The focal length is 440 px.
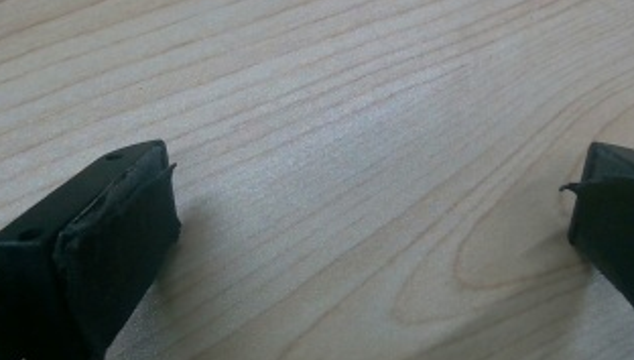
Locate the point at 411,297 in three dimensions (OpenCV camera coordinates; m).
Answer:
(0.020, 0.025, 0.094)

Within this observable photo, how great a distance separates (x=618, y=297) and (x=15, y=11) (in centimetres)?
17.0

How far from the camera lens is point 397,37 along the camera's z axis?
0.390ft

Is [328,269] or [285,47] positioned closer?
[328,269]

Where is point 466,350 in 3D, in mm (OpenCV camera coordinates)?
(31, 35, 90)

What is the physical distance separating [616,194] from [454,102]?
4.6 centimetres

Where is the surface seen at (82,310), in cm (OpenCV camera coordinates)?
(-3.3, 1.8, 6.4)

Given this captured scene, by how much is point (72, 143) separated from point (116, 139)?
0.011 m

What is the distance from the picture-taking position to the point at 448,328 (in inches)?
3.62

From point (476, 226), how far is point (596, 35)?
2.68 inches

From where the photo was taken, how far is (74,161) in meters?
0.109

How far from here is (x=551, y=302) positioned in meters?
0.093

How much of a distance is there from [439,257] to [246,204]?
0.045 m

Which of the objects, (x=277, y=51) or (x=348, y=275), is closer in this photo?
(x=348, y=275)

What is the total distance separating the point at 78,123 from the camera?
113mm

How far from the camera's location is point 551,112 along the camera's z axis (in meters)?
0.109

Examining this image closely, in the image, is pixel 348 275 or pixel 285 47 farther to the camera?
pixel 285 47

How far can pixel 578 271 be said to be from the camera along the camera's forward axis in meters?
0.095

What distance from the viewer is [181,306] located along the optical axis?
0.096m

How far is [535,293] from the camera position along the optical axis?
0.307 ft

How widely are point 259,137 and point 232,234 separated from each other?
0.98 inches
